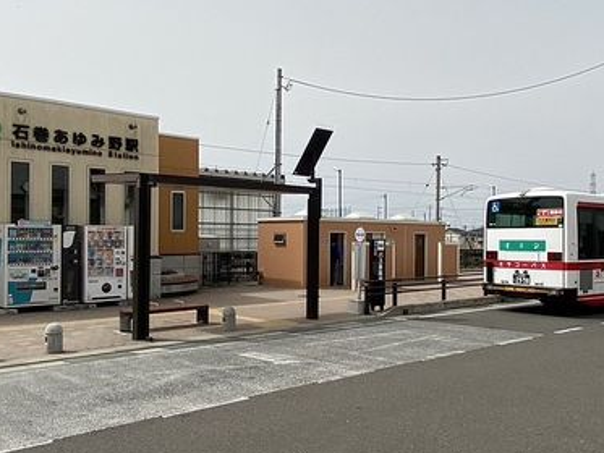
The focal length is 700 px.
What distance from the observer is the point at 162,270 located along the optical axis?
2260cm

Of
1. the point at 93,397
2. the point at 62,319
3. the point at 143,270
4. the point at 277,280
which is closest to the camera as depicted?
the point at 93,397

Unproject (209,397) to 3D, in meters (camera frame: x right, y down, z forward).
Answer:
(-1.07, 1.97, 8.07)

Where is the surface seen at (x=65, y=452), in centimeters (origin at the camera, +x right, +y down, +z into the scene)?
(-201, 193, 597)

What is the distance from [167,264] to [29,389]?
14471 millimetres

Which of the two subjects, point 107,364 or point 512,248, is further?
point 512,248

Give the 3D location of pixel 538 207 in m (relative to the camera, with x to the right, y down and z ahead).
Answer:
(5.91, -0.46, 17.36)

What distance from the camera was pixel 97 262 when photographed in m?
18.3

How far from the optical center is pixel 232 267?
28837 mm

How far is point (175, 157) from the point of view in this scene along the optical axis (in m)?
23.4

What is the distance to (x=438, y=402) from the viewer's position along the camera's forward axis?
781 centimetres

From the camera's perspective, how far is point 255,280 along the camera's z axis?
28534 mm

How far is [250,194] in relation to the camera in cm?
3353

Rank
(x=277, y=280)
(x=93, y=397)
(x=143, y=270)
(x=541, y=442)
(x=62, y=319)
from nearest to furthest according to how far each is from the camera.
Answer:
(x=541, y=442), (x=93, y=397), (x=143, y=270), (x=62, y=319), (x=277, y=280)

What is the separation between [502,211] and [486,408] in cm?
1163

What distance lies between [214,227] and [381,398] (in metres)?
24.3

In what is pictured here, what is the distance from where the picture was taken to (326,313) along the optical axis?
17051 mm

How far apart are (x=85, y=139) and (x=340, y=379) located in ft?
42.1

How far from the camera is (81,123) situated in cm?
1924

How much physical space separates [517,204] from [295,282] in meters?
10.3

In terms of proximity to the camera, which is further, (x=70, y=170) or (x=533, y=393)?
(x=70, y=170)

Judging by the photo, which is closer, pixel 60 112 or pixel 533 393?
pixel 533 393

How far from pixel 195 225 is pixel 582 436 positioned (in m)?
19.0
